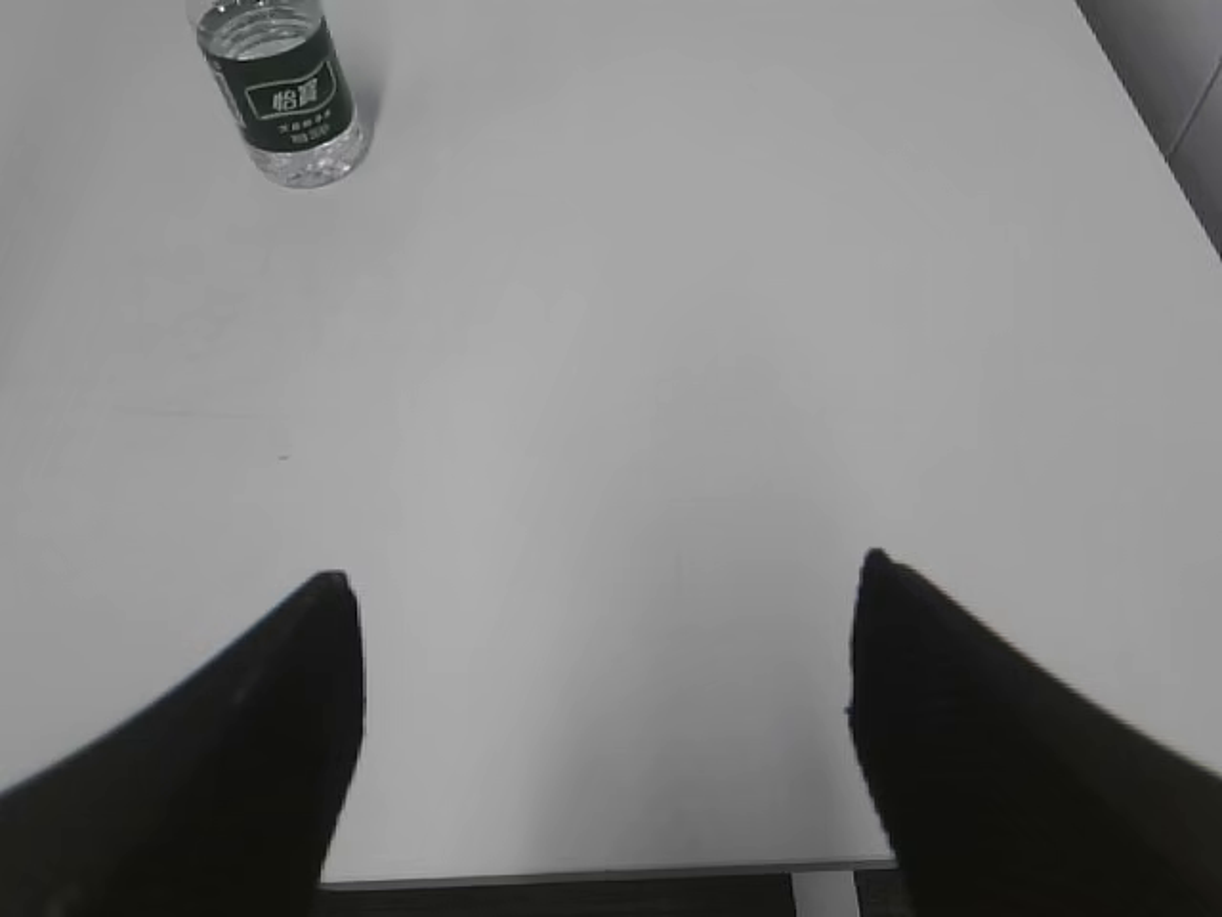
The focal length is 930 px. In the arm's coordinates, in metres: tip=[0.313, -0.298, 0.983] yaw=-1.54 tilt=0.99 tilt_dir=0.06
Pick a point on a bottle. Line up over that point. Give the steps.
Bottle: pixel (285, 86)
Where the gripper would land: (623, 859)
Offset right in the picture ≈ -0.153 m
Offset up in the picture ≈ 0.336 m
Picture right, in the arm's axes = (cos(yaw), sin(yaw)) = (cos(-1.54), sin(-1.54)) = (0.031, -1.000)
Picture up, in the arm's axes = (-sin(yaw), cos(yaw)) = (1.000, 0.031)
Move = offset right × picture right + offset up × picture up = -0.153 × (0.031, -1.000) + 0.336 × (1.000, 0.031) = (0.331, 0.163) m
Target = tip + move = (0.313, -0.298) + (0.331, 0.163) = (0.644, -0.135) m
Distance to move = √(0.331² + 0.163²) = 0.369 m
Lined up already (within 0.02 m)? 0.369 ≥ 0.02, so no
